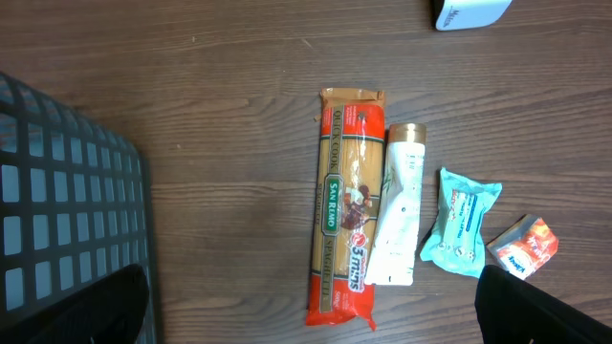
1. How far ahead of the fingertips, along the approach axis, is the pale green wipes packet at (453, 247)?
A) 122 millimetres
B) 61 millimetres
C) 31 millimetres
D) 244 millimetres
D
2. How far sideways must you move the gripper to be aligned with the pale green wipes packet at (453, 247)?
A) right: 189 millimetres
B) left: 189 millimetres
A
3. I want to know the distance between the gripper fingertips and the long spaghetti packet at (349, 181).
A) 314 millimetres
B) 207 millimetres
A
